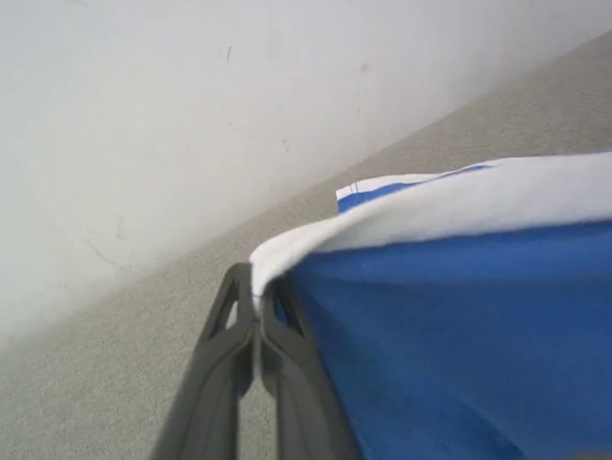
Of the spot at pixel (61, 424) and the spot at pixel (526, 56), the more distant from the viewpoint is the spot at pixel (526, 56).
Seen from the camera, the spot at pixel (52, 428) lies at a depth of 27.7 cm.
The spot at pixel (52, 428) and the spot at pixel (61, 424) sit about 0.7 cm from each other.
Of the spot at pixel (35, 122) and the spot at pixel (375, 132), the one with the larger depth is the spot at pixel (375, 132).
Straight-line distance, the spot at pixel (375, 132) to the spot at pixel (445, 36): 14.3 cm.
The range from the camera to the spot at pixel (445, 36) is 50.7 cm.
